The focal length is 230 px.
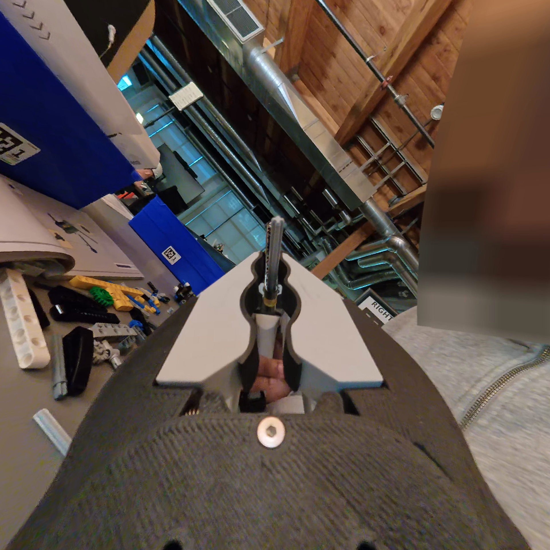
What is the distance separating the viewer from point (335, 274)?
15.280ft

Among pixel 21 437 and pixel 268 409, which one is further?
pixel 268 409

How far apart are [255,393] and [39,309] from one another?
0.190 m

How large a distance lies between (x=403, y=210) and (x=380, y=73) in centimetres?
154.9

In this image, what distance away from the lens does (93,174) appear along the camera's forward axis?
0.291 metres

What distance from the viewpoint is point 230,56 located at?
9.365 feet

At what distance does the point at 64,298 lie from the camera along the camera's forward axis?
16.0 centimetres

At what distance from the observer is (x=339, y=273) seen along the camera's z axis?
4.515 m

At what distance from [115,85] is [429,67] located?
3027 millimetres

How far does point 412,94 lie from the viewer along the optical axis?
236.9cm

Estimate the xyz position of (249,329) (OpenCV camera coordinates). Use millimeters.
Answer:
(-9, 19, 80)

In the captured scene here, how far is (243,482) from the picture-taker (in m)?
0.043

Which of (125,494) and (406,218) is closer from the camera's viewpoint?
(125,494)

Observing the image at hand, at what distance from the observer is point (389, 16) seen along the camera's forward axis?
83.15 inches

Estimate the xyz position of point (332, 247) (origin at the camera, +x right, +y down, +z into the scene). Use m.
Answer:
(1.123, -0.538, 4.490)

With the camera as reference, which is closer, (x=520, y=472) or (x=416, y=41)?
(x=520, y=472)

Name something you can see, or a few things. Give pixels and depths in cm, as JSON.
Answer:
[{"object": "grey axle", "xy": [275, 238], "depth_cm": 12.4}, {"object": "grey hoodie", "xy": [476, 402], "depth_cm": 20.0}, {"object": "white beam", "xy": [22, 321], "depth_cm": 11.9}, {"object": "green gear", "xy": [101, 296], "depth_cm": 20.4}]

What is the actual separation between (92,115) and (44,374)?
25.2cm
